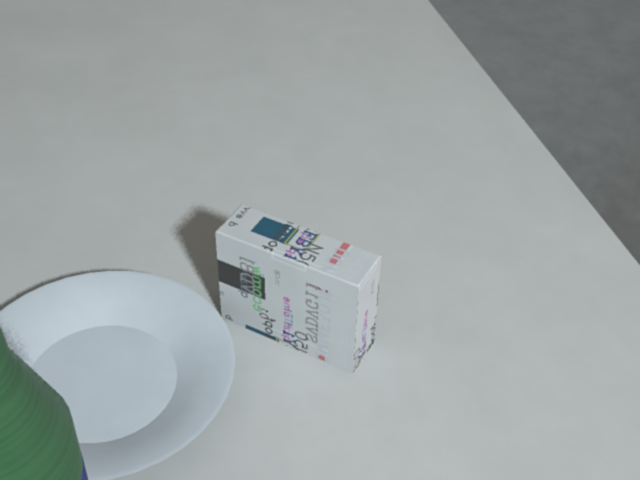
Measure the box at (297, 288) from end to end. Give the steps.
Actual size: about 9.7 cm
Edges: (217, 258), (375, 318)
Apparent size = sqrt((375 - 217)^2 + (318 - 258)^2) = 169 px
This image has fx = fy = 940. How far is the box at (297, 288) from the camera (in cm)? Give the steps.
Distance from the camera = focal length * actual size / apparent size = 940 * 9.7 / 169 = 54.0 cm
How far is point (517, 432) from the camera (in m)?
0.512
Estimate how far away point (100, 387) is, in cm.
52.5
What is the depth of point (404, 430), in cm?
51.2
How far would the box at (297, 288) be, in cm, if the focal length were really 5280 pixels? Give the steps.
Distance from the camera = focal length * actual size / apparent size = 5280 * 9.7 / 169 = 303.1 cm
